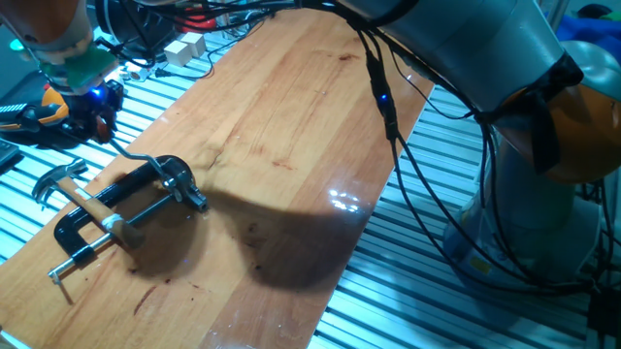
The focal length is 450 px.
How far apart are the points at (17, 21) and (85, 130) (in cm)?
28.6
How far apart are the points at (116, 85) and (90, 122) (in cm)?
8.3
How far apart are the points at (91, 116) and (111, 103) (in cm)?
7.1
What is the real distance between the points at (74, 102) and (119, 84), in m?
0.105
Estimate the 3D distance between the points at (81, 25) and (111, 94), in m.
0.230
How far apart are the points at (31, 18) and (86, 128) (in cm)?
29.6
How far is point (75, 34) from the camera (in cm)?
62.4
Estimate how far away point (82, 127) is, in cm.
82.8
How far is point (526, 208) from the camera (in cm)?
65.5
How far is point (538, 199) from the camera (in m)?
0.652
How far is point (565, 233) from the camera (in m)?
0.658
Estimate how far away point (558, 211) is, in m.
0.647
